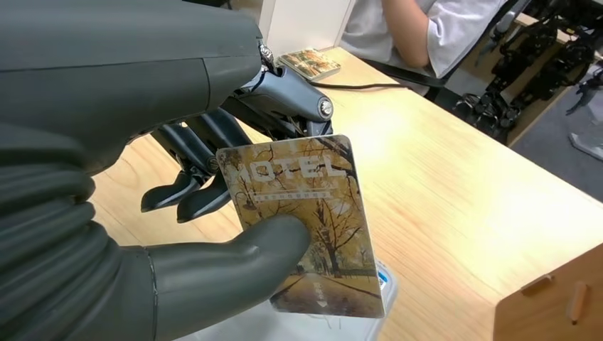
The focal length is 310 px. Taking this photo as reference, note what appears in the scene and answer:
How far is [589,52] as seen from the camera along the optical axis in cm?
149.3
